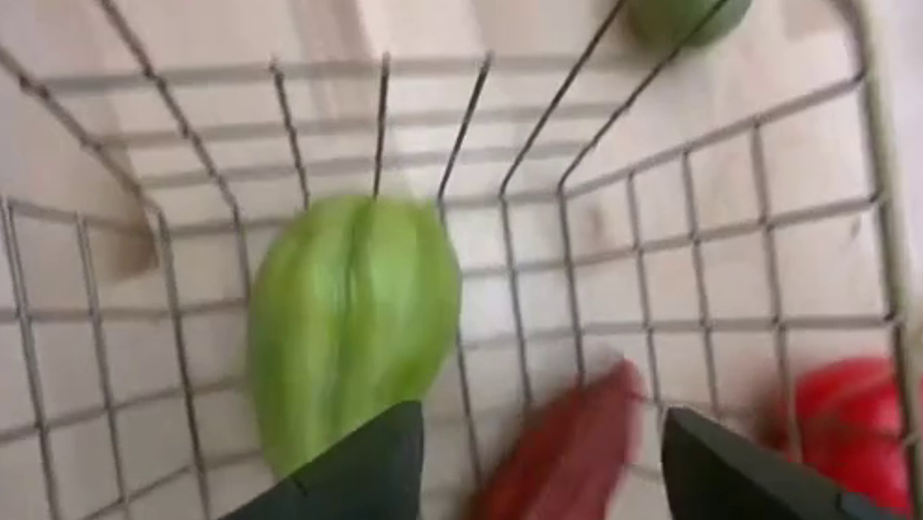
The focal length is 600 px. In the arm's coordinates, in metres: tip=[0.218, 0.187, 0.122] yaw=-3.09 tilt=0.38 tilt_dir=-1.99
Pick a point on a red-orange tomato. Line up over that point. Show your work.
Red-orange tomato: pixel (847, 394)
Where the gripper would land: (463, 363)
Error right in the picture: about 0.148 m
Error up in the picture: about -0.012 m
Picture right, in the arm's axes = (cos(yaw), sin(yaw)) = (cos(-3.09), sin(-3.09)) = (-0.999, -0.052)
Picture up, in the arm's axes = (-sin(yaw), cos(yaw)) = (0.052, -0.999)
Move = error right * picture right + error up * picture up = 0.148 * (-0.999, -0.052) + (-0.012) * (0.052, -0.999) = (-0.148, 0.004) m
Target = tip + move = (0.218, 0.187) + (-0.148, 0.004) = (0.070, 0.191) m
Length of the move = sqrt((-0.148)^2 + 0.004^2) = 0.148 m
Already lined up (within 0.02 m)? 0.148 >= 0.02, so no
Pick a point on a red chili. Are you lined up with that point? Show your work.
Red chili: pixel (537, 515)
Where the gripper would land: (463, 363)
Error right in the picture: about 0.020 m
Error up in the picture: about -0.048 m
Picture right, in the arm's axes = (cos(yaw), sin(yaw)) = (cos(-3.09), sin(-3.09)) = (-0.999, -0.052)
Picture up, in the arm's axes = (-sin(yaw), cos(yaw)) = (0.052, -0.999)
Move = error right * picture right + error up * picture up = 0.020 * (-0.999, -0.052) + (-0.048) * (0.052, -0.999) = (-0.022, 0.047) m
Target = tip + move = (0.218, 0.187) + (-0.022, 0.047) = (0.196, 0.234) m
Length of the move = sqrt((-0.022)^2 + 0.047^2) = 0.052 m
Lined up (within 0.02 m)? 0.052 >= 0.02, so no
